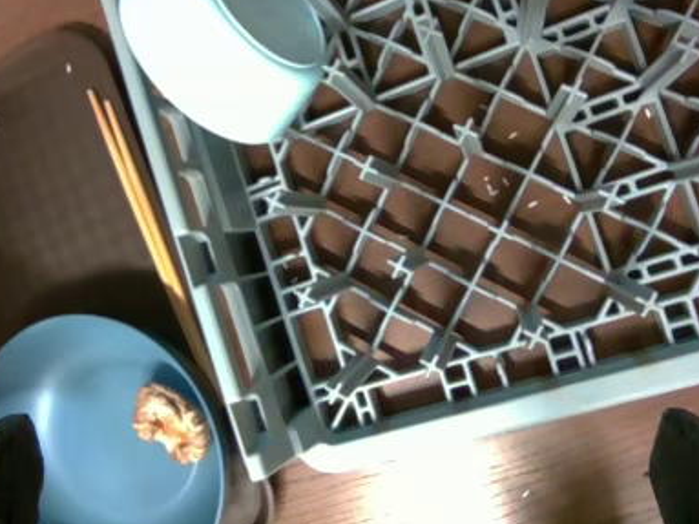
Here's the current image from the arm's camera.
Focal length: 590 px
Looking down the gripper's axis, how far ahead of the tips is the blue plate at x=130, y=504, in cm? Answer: 25.0 centimetres
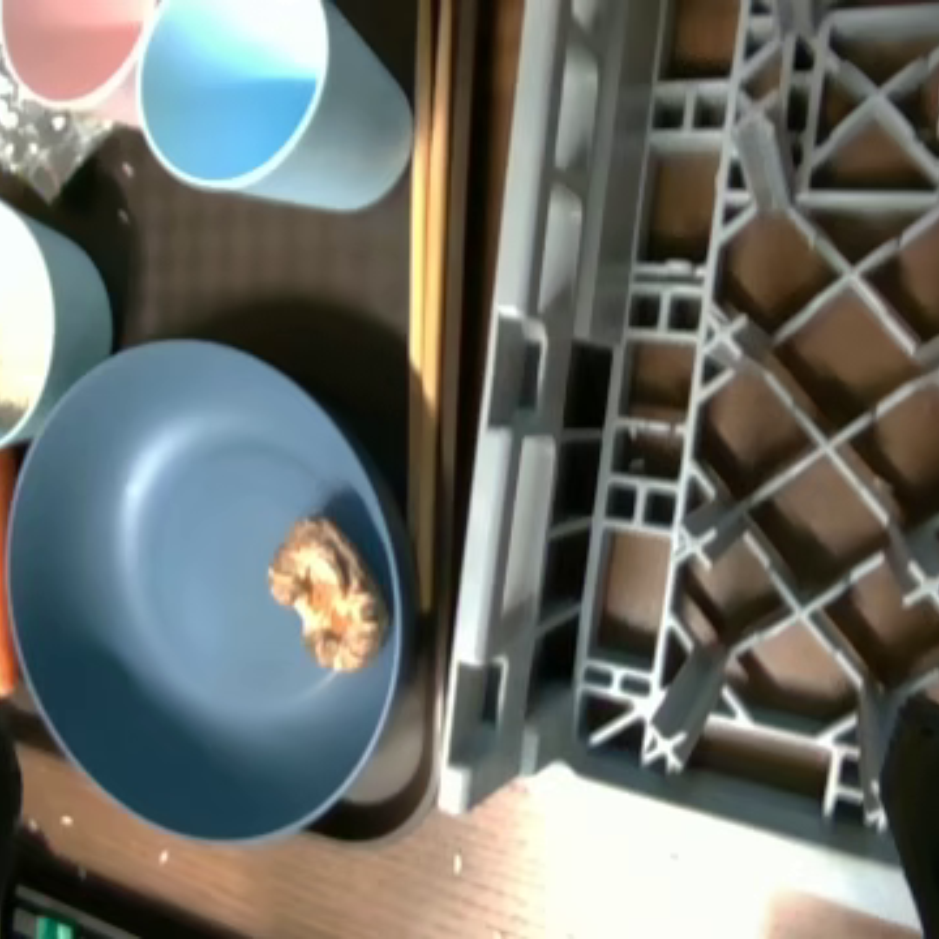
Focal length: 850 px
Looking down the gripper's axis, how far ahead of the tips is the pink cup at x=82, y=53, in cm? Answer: 28.0 centimetres
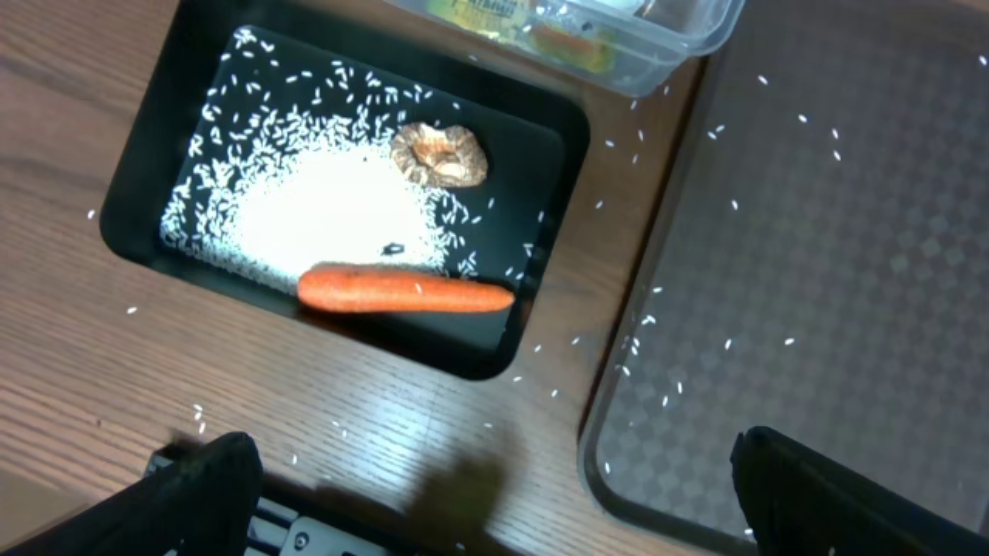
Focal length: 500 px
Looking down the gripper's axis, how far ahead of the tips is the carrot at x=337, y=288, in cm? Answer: 21.3 centimetres
